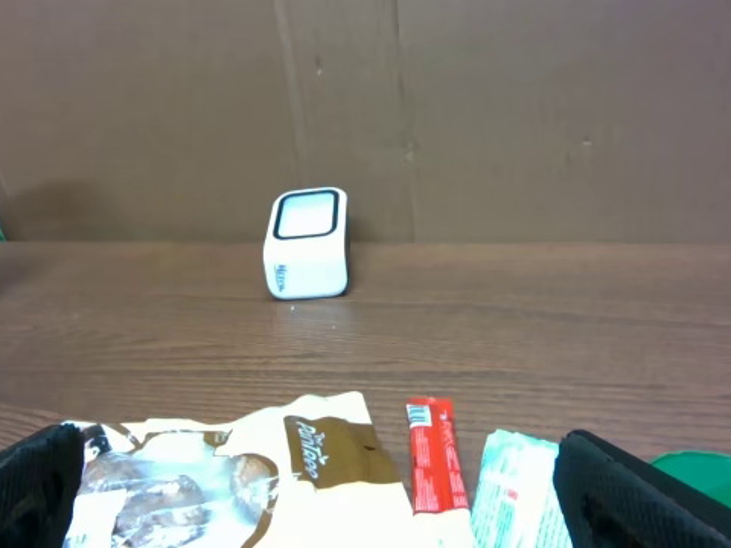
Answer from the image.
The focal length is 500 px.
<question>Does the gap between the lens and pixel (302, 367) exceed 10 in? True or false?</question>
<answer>True.</answer>
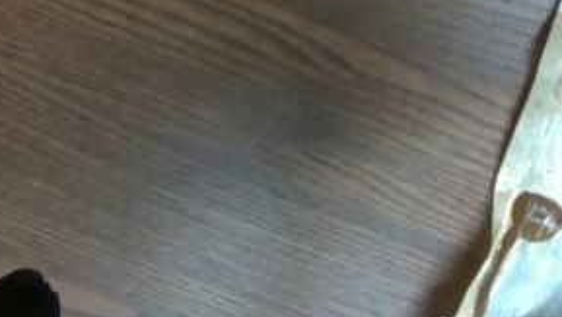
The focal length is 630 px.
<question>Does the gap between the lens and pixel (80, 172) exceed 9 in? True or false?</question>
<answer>True.</answer>
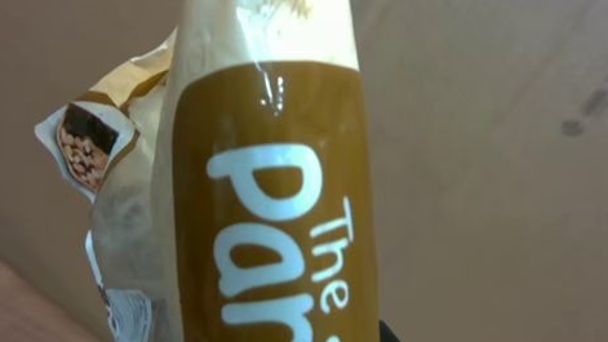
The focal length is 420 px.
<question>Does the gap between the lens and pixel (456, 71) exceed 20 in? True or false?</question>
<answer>False.</answer>
